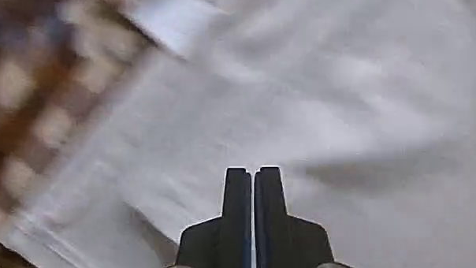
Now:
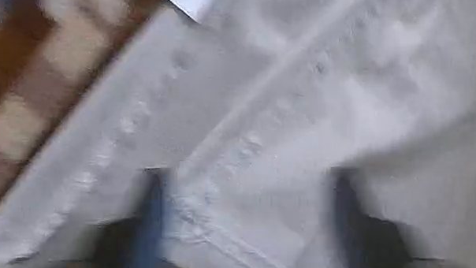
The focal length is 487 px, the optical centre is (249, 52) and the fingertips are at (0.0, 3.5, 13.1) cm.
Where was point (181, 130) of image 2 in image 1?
[172, 135]
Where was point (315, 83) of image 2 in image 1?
[277, 104]
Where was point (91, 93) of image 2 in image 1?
[107, 106]
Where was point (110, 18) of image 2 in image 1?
[119, 55]
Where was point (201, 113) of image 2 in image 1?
[186, 124]
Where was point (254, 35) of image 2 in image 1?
[226, 68]
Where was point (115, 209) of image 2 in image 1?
[124, 192]
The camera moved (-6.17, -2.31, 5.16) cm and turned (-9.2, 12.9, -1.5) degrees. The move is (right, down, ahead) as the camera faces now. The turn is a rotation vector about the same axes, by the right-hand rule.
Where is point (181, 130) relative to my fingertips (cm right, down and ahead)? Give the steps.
Same point in image 1: (172, 135)
Lens distortion: small
Without the rotation = (172, 135) rotated by (9.2, -12.9, 1.5) degrees = (54, 55)
Disparity in x = 54 - 181 = -127 px
Pixels from centre = 54 - 249 = -195 px
Depth = (focal length * move right - pixels from centre * move ahead) / disparity = (487 * (-6.17) - (-195) * 5.16) / (-127) = (-3004.79 - (-1006.2)) / (-127) = -1998.59 / (-127) = 15.7 cm
Right of the camera = (x - centre x) * depth / focal length = (181 - 249) * 15.7 / 487 = -2.2 cm
Down from the camera = (y - centre y) * depth / focal length = (130 - 52) * 15.7 / 487 = 2.5 cm
From the fingertips = (right, down, depth) - fingertips = (-2.2, 2.5, 15.7) - (0.0, 3.5, 13.1) = (-2.2, -1.0, 2.6) cm
Is that point where the fingertips would close? no
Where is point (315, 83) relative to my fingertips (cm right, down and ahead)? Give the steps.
Same point in image 1: (277, 104)
Lens distortion: small
Without the rotation = (277, 104) rotated by (9.2, -12.9, 1.5) degrees = (166, 25)
Disparity in x = 166 - 315 = -149 px
Pixels from centre = 166 - 249 = -83 px
Depth = (focal length * move right - pixels from centre * move ahead) / disparity = (487 * (-6.17) - (-83) * 5.16) / (-149) = (-3004.79 - (-428.28)) / (-149) = -2576.51 / (-149) = 17.3 cm
Right of the camera = (x - centre x) * depth / focal length = (315 - 249) * 17.3 / 487 = 2.3 cm
Down from the camera = (y - centre y) * depth / focal length = (83 - 52) * 17.3 / 487 = 1.1 cm
From the fingertips = (right, down, depth) - fingertips = (2.3, 1.1, 17.3) - (0.0, 3.5, 13.1) = (2.3, -2.4, 4.2) cm
Is that point where the fingertips would close? no
